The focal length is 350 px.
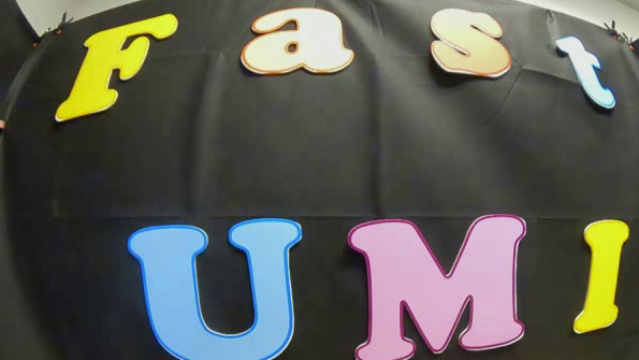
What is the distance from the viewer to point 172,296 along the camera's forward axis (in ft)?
1.789

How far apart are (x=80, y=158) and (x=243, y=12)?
512mm

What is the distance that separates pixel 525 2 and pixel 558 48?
192 mm

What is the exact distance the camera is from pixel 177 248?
566mm

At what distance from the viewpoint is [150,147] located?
620 mm

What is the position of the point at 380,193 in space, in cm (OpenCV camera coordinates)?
(10.7, 2.7, 59.8)

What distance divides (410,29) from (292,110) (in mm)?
343

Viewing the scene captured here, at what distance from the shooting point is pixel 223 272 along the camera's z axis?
56.6 centimetres

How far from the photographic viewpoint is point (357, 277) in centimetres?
56.5

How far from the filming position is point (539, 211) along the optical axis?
23.29 inches

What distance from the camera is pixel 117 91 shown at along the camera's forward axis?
0.660 meters

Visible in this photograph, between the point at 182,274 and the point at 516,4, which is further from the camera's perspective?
the point at 516,4

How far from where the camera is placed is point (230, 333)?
1.772 feet

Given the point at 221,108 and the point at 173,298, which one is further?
the point at 221,108

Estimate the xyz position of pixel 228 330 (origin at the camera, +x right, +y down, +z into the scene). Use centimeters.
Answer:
(-17.1, 29.4, 54.2)

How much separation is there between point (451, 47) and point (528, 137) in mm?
277

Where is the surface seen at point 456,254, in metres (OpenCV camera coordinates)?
(0.248, 0.147, 0.570)

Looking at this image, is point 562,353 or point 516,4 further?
point 516,4

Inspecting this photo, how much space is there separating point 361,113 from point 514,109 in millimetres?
337

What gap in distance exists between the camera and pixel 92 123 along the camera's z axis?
0.640 metres

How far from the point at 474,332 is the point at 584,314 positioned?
29.6 cm
